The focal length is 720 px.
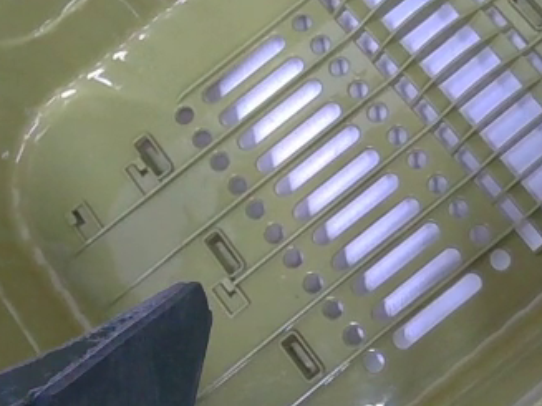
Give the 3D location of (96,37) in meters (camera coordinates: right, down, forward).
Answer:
(-0.085, -0.084, 0.387)

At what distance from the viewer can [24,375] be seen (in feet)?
0.343

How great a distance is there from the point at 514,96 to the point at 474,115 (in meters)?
0.021

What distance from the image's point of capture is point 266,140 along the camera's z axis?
0.370m

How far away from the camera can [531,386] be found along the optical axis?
0.647 ft

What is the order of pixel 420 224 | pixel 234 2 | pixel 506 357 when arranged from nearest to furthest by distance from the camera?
pixel 506 357, pixel 420 224, pixel 234 2

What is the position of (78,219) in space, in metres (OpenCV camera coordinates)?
(-0.093, 0.008, 0.386)

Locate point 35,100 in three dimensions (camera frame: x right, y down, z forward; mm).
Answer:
(-116, -52, 395)

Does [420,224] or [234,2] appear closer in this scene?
[420,224]

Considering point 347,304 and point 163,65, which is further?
point 163,65

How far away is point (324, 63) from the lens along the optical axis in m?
0.367

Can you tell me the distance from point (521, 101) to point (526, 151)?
2.5cm

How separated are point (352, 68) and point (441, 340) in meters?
0.142

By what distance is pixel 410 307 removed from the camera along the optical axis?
33.7 centimetres

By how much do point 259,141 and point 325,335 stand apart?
0.336 ft

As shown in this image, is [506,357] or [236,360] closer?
[506,357]

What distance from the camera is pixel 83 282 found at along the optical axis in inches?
14.98

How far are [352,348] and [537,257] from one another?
0.323ft

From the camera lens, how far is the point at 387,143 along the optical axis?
0.352 metres

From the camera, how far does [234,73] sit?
0.380 meters

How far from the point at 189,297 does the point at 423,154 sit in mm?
226

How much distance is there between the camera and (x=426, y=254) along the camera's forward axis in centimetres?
33.8

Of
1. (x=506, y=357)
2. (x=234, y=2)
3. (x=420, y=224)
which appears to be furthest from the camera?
(x=234, y=2)
